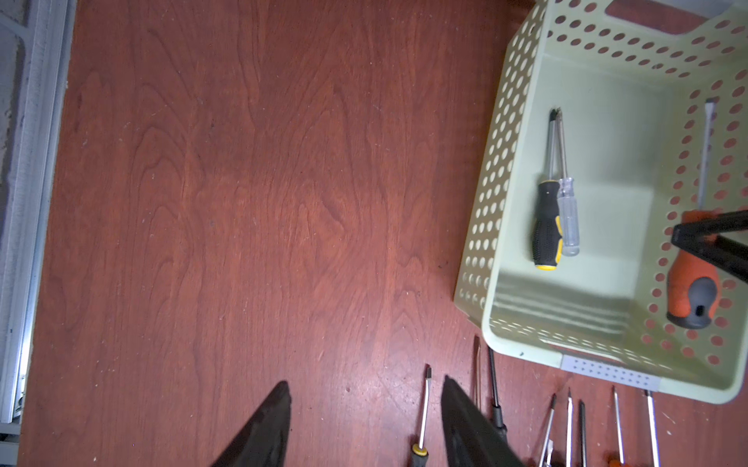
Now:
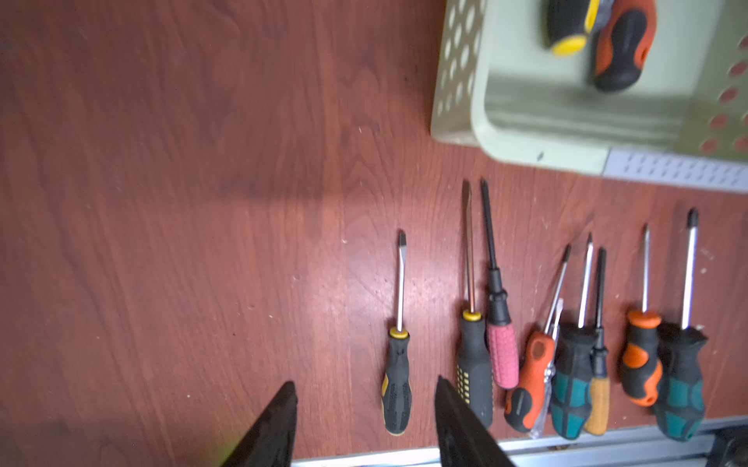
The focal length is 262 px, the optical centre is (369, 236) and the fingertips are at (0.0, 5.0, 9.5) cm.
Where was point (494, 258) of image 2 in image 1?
[497, 397]
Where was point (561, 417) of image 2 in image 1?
out of view
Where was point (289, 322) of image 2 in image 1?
[335, 426]
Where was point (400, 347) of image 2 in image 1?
[420, 463]
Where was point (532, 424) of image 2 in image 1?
out of view
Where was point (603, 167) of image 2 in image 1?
[560, 364]
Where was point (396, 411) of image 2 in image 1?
out of view
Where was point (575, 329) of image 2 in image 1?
out of view
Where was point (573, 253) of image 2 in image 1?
[558, 402]
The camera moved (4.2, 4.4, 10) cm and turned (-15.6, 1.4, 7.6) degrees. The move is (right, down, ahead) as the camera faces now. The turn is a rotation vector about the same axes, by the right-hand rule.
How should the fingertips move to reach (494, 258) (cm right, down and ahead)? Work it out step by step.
Same point in image 1: (497, 397)
Lens distortion: small, but non-square pixels can throw off triangulation
Estimated depth ≈ 20.7 cm
Right of the camera = (x − centre x) × depth / focal length = (494 − 369) × 20.7 / 262 = 9.9 cm
Down from the camera = (y − centre y) × depth / focal length = (258 − 236) × 20.7 / 262 = 1.7 cm
From the fingertips = (right, down, depth) − fingertips = (9.9, 1.7, 20.7) − (0.0, 5.0, 9.5) = (9.9, -3.3, 11.2) cm
Between the fingers? no
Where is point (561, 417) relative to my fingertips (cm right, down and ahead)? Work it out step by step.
Same point in image 1: out of view, so can't triangulate
Estimated depth ≈ 23.0 cm
Right of the camera ≈ 16.9 cm
Down from the camera ≈ 14.9 cm
From the fingertips = (right, down, depth) − fingertips = (16.9, 14.9, 23.0) − (0.0, 5.0, 9.5) = (16.9, 9.9, 13.5) cm
Between the fingers? no
